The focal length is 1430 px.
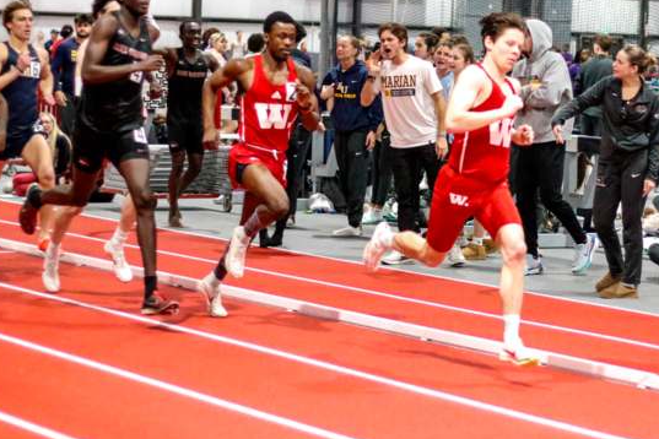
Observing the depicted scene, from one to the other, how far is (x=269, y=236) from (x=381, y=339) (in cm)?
521

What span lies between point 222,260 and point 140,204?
645 millimetres

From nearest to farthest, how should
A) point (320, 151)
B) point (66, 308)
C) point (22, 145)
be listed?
1. point (66, 308)
2. point (22, 145)
3. point (320, 151)

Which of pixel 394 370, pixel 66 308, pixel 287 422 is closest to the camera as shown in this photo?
pixel 287 422

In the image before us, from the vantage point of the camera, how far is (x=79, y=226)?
14.8 metres

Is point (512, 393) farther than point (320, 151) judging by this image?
No

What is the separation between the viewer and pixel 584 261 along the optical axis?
12487mm

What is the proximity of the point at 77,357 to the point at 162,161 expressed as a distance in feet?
31.0

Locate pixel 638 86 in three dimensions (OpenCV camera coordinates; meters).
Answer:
(2.38, -1.02, 10.90)

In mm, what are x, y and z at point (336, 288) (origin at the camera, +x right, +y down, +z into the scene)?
(57, 538, 11074)

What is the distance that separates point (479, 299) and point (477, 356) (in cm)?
247

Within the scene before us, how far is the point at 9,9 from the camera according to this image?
11467mm

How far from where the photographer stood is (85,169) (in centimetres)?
981

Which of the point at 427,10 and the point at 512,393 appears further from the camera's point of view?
the point at 427,10

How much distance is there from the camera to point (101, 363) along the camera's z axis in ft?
25.3

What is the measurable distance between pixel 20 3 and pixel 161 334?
4174 mm

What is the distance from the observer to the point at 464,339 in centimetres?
861

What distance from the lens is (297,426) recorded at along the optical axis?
251 inches

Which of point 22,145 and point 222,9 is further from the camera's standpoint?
point 222,9

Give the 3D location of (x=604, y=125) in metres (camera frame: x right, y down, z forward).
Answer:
(2.15, -0.73, 11.08)

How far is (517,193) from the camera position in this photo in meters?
12.1

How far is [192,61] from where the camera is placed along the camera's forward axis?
48.9 ft

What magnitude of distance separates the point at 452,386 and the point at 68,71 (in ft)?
32.7
